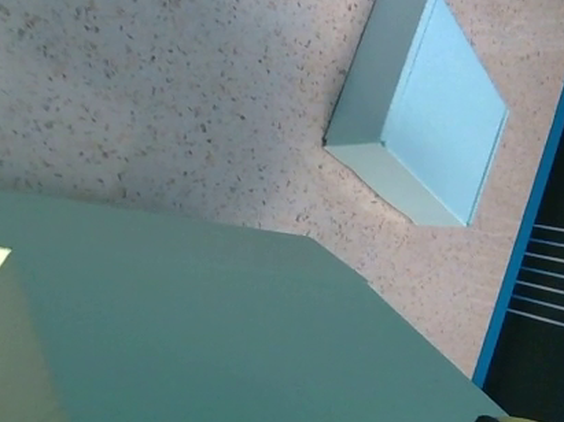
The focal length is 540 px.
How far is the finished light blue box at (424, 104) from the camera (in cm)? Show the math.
Physical size ~ 12.4 cm
Opposite edges: (390, 201), (455, 21)
Apparent size = sqrt((455 - 390)**2 + (201 - 21)**2) = 191 px
Depth = focal length * physical size / apparent size = 540 * 12.4 / 191 = 35.1 cm
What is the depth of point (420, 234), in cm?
45.2
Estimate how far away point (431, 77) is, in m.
0.330
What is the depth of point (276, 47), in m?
0.296
